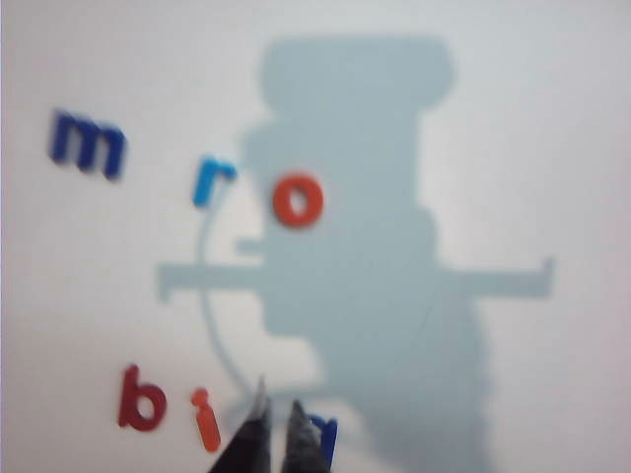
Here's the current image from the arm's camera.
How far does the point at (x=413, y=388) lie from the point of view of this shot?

Measured from the camera, the point at (x=413, y=388) is 22.7 cm away.

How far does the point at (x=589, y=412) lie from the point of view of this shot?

Measured from the camera, the point at (x=589, y=412) is 22.3 cm away.

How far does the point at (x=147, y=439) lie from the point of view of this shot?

Measured from the camera, the point at (x=147, y=439) is 23.9 cm away.

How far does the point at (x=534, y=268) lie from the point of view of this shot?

Measured from the camera, the point at (x=534, y=268) is 21.5 cm away.

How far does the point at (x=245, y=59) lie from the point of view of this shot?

Measured from the camera, the point at (x=245, y=59) is 20.6 cm away.

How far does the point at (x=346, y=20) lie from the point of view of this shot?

Measured from the camera, the point at (x=346, y=20) is 20.1 cm away.

